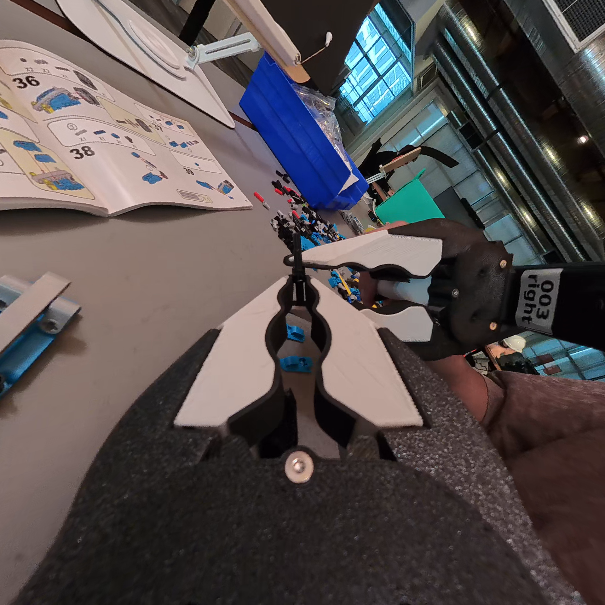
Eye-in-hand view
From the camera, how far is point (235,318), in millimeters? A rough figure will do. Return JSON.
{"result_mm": 99}
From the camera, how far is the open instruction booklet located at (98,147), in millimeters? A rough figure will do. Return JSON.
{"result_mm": 173}
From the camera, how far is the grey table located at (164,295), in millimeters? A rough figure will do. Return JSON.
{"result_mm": 167}
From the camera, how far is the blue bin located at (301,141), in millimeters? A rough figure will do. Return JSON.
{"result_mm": 488}
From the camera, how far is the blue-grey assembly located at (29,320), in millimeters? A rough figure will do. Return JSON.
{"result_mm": 95}
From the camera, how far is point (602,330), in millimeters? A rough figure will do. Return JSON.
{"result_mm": 122}
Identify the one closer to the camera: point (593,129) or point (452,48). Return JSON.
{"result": "point (593,129)"}
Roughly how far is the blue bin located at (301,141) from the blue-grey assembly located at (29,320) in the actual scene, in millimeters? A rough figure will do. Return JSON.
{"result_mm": 514}
